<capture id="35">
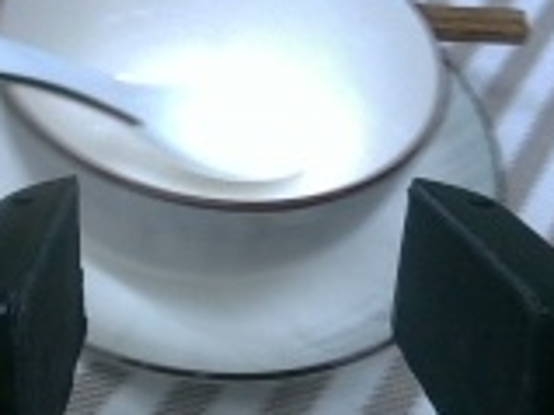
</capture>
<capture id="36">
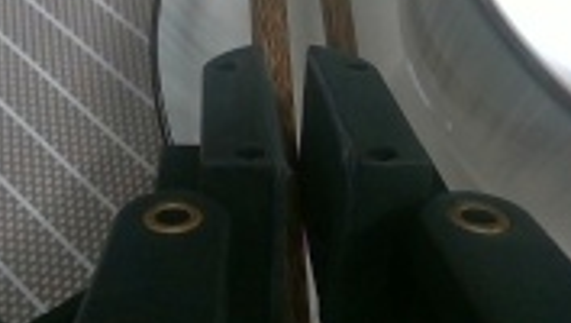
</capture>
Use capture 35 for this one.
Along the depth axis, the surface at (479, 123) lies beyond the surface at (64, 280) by 16.5 centimetres.
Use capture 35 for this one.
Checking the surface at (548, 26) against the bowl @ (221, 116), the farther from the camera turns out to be the surface at (548, 26).
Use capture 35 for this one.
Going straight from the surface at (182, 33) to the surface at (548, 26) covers 19.9 centimetres.
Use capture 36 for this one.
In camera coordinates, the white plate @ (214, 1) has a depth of 16.3 centimetres.
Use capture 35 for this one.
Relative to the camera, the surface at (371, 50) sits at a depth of 21.5 centimetres.
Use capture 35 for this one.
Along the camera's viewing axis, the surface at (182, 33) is 22.3 centimetres out.
